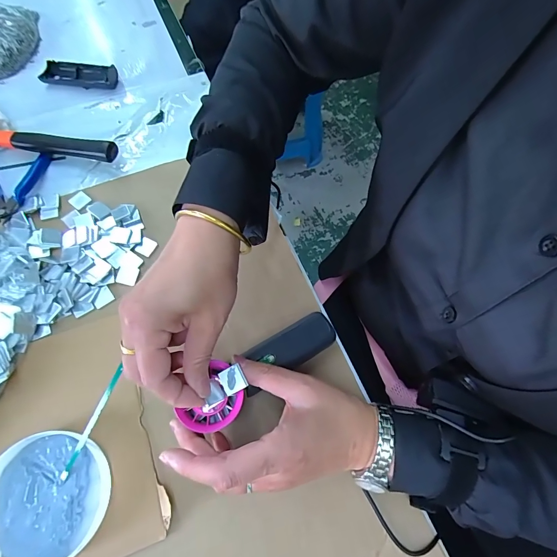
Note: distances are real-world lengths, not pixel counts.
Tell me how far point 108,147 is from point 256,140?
239 mm

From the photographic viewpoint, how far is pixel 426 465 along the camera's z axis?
0.260 m

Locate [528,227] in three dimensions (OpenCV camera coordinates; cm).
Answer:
(13.1, -2.7, 17.7)

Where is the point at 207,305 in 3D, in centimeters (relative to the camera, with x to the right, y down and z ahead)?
(-5.0, 1.9, 23.4)

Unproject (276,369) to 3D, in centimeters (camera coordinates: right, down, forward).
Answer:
(-0.1, 7.7, 28.2)

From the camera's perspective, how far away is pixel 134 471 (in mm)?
298

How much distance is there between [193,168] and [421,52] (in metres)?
0.172

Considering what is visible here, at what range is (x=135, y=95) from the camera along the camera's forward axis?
0.486 meters

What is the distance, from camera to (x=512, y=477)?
0.251 metres

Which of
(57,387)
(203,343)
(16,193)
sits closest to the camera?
(203,343)

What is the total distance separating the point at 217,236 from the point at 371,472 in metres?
0.222

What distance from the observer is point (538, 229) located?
0.571ft

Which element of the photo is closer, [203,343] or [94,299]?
[203,343]

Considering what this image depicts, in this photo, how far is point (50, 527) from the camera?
27.4 centimetres

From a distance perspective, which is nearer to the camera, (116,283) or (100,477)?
(100,477)

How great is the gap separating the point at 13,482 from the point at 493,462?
0.395 m

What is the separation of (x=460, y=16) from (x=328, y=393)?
255 mm

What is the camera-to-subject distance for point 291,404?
0.271 meters

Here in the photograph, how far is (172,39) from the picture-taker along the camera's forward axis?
0.547m

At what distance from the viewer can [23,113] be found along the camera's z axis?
1.527ft

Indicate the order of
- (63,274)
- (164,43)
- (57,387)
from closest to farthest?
(57,387) → (63,274) → (164,43)

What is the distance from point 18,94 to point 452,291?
2.003 ft

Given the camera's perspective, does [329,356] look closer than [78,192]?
Yes
